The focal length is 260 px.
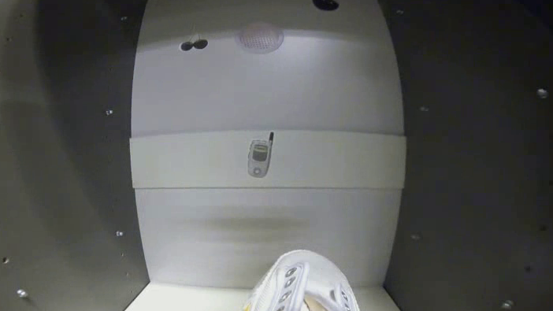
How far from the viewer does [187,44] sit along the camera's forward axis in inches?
11.74

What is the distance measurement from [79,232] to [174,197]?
5.12 inches

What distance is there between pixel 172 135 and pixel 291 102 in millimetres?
145

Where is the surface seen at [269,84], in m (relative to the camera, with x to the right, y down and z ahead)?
(-0.006, -0.097, 0.297)

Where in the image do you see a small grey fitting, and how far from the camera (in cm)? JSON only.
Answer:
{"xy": [260, 156], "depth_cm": 29.1}

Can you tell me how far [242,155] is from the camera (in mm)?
291

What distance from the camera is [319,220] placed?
29.2 centimetres

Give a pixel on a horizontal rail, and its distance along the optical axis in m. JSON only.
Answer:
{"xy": [184, 161], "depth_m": 0.291}

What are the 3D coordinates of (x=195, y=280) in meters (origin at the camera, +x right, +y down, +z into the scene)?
(-0.109, 0.190, 0.295)

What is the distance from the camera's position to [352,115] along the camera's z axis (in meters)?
0.295

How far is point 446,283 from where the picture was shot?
16.7 cm

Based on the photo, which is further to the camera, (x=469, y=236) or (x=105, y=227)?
(x=105, y=227)

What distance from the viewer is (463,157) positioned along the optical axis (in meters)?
0.180

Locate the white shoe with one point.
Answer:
(302, 309)

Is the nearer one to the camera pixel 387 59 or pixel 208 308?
pixel 208 308

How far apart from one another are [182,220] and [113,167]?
0.371ft

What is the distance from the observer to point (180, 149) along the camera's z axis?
11.47 inches

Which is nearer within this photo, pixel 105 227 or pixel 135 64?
pixel 105 227

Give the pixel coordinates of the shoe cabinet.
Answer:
(3, 176)

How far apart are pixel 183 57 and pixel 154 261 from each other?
0.315m

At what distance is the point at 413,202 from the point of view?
26.3cm
